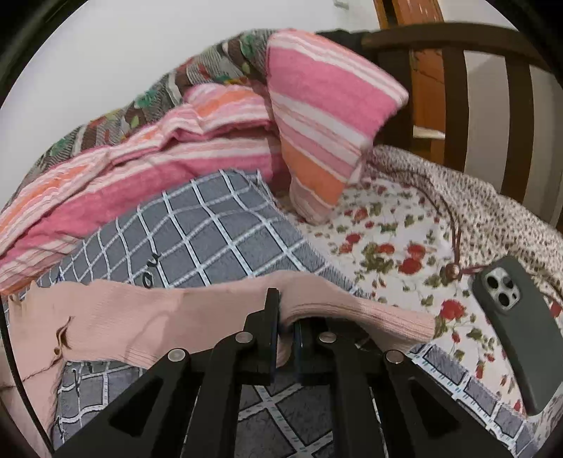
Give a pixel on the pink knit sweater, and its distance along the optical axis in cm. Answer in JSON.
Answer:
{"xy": [169, 317], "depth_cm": 15.5}

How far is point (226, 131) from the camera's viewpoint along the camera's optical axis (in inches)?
11.60

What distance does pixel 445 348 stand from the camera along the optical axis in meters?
0.099

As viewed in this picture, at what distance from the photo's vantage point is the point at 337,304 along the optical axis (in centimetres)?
9.0

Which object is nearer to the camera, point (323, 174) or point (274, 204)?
point (323, 174)

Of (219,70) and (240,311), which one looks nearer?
(240,311)

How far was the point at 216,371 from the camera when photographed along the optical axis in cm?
5.9

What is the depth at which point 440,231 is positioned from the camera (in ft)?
0.607

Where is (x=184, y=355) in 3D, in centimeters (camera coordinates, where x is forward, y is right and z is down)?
(6.6, -3.7, 4.2)

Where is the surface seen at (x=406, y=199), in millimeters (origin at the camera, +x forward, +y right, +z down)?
(257, 162, -55)

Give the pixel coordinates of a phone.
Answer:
(517, 328)

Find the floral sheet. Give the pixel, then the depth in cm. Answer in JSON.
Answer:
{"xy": [387, 240], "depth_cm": 21.2}

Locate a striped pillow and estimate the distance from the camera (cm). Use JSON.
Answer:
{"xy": [324, 116], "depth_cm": 20.3}

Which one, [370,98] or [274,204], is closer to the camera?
[370,98]

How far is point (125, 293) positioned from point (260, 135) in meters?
0.299

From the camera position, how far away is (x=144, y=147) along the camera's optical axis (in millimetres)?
263

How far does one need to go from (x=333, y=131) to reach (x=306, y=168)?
5.6 centimetres

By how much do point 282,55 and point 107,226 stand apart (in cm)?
34.8

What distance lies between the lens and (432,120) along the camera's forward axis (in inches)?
22.69

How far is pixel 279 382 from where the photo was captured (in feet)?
0.365

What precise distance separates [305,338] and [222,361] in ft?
0.113
